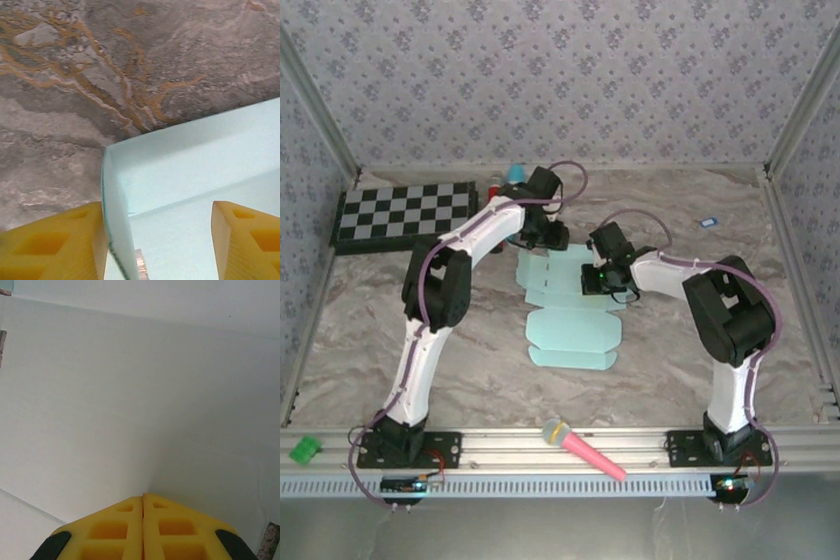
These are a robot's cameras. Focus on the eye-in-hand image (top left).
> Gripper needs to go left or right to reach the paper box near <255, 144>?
Right
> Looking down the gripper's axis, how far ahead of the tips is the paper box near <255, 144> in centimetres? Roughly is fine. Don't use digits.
Five centimetres
